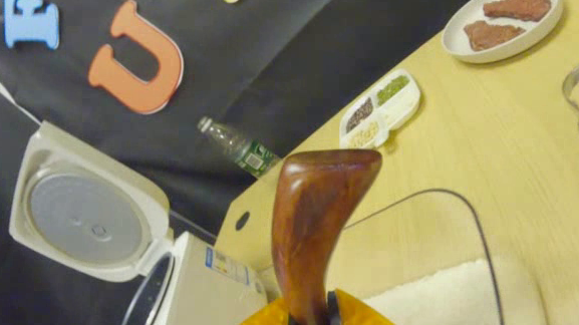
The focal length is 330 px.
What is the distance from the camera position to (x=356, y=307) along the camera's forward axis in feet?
0.385

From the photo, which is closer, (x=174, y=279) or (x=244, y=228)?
(x=174, y=279)

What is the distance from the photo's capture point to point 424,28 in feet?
1.919

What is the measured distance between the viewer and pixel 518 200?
215mm

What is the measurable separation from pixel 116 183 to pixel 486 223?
0.413m

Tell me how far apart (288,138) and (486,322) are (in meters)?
0.710

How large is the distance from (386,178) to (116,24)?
2.727 ft

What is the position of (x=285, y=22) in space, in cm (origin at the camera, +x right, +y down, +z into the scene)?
(-1.3, -35.9, 66.5)

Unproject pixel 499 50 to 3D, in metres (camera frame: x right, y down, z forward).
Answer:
(0.253, -0.158, 0.310)

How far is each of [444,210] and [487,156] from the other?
0.246 feet

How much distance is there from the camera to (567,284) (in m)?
0.135

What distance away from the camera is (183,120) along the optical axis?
0.852 metres

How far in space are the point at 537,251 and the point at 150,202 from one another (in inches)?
16.86

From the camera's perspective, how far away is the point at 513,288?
16.4 centimetres

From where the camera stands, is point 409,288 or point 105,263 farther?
point 105,263

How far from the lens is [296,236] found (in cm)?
9.4

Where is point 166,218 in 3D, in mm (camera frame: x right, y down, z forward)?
(-173, 87, 420)

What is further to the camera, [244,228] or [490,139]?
[244,228]

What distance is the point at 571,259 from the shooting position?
144 mm

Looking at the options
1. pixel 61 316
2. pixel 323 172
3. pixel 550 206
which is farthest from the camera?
pixel 61 316

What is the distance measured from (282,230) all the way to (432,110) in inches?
14.71

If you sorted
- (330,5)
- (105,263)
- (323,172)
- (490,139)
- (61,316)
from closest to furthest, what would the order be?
(323,172)
(490,139)
(105,263)
(330,5)
(61,316)

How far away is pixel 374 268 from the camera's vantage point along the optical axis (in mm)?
304
